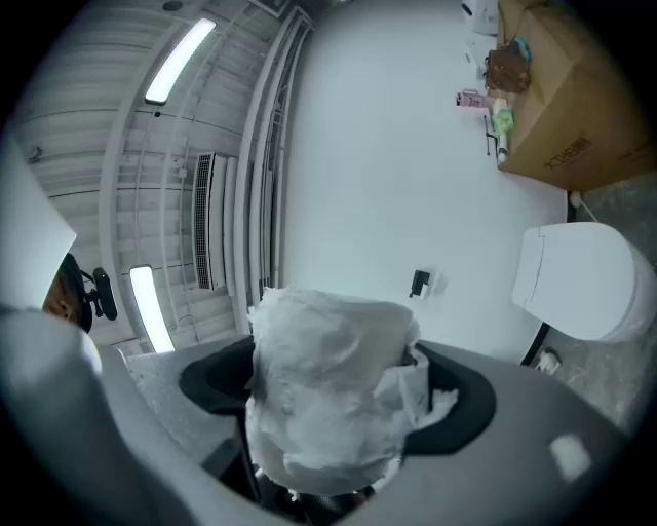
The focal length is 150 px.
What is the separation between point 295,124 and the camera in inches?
64.06

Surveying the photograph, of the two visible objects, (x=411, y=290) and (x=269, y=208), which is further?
(x=269, y=208)

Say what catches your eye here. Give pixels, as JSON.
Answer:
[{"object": "new toilet paper roll", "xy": [330, 360]}]

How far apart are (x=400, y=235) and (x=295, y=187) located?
1.315 meters

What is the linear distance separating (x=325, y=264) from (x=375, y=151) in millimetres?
1154

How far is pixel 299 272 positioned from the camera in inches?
72.72

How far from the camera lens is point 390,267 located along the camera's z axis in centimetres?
120.7

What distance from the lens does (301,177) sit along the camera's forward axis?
65.36 inches

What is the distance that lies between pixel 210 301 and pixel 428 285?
2.382m

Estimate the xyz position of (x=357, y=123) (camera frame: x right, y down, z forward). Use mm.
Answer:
(282, -1298, 1180)

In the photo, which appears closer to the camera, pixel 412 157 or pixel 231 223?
pixel 412 157

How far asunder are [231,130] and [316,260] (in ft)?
6.456

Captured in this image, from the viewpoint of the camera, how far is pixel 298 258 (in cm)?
183.1

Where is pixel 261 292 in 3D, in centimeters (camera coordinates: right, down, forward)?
(-89.5, 42.1, 197.8)

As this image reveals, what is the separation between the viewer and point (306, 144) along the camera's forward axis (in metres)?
1.561

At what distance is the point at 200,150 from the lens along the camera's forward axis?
1231mm

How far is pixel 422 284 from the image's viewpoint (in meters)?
1.026
